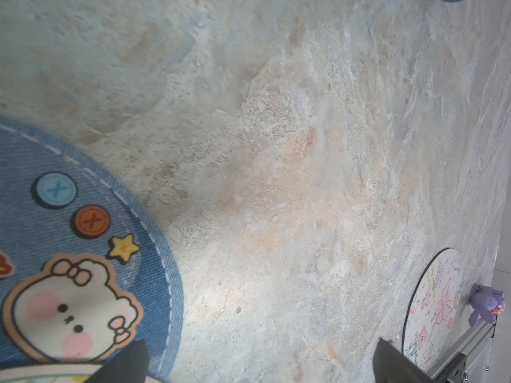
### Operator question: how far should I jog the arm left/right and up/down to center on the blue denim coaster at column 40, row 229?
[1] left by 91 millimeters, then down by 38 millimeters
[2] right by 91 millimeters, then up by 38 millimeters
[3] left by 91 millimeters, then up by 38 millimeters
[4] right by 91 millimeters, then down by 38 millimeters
3

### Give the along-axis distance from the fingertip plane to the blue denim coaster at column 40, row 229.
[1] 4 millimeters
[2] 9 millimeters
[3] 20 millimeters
3

